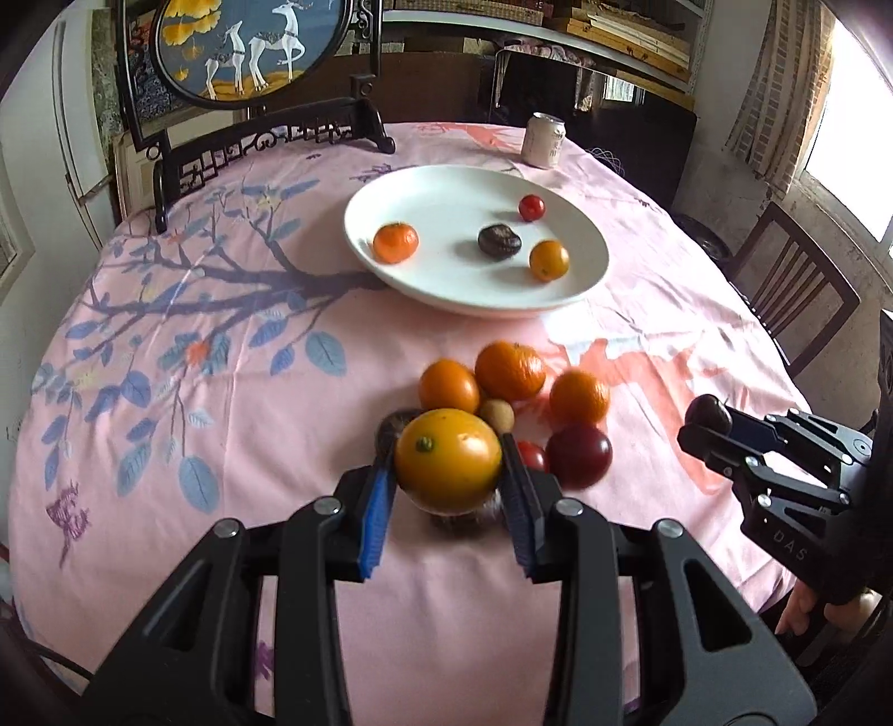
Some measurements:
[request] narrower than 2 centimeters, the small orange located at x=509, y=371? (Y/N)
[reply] N.
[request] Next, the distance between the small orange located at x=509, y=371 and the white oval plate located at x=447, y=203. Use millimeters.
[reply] Around 247 millimeters.
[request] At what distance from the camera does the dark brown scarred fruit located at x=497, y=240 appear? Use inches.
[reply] Around 11.6 inches.
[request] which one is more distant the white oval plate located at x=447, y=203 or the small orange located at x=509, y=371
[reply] The white oval plate.
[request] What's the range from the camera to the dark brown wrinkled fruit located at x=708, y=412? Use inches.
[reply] Around 5.8 inches.
